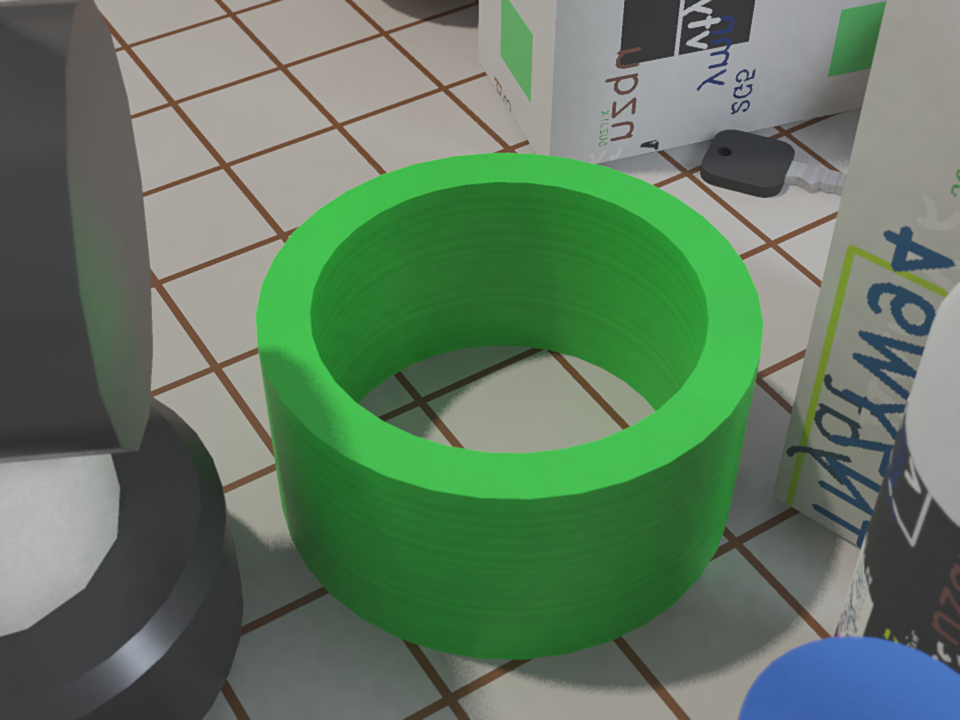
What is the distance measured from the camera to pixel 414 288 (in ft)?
1.02

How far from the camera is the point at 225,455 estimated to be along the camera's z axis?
307 mm

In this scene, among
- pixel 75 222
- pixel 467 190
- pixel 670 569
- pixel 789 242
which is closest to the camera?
pixel 75 222

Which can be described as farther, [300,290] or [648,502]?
[300,290]

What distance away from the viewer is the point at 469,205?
0.30 metres

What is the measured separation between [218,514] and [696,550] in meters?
0.09

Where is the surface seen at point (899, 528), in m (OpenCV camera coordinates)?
(0.058, 0.023, 0.195)

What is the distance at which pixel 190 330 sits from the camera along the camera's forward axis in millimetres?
335

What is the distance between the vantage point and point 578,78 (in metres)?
0.36

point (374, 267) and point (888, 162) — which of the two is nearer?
point (888, 162)

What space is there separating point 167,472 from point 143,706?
0.141 ft

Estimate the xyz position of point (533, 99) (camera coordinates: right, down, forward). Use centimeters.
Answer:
(1.4, -6.9, 37.5)

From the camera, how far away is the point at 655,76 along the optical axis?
1.201 ft

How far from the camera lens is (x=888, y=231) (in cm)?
23.9

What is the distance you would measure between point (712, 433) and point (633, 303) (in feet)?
0.21

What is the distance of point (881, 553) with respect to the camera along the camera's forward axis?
8.00 inches

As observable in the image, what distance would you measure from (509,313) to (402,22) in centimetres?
14.5
